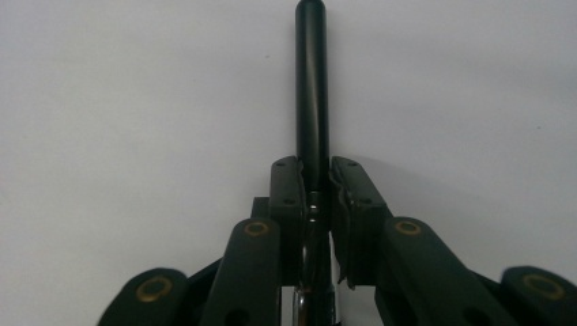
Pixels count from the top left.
* **camera depth of the spot at pixel (376, 155):** 11 cm
* **farther of the spot at pixel (398, 231) and the spot at pixel (266, 169):** the spot at pixel (266, 169)
* **camera range to the spot at pixel (525, 38):** 12 cm
* **the spot at pixel (52, 55) distance to camera:** 13 cm
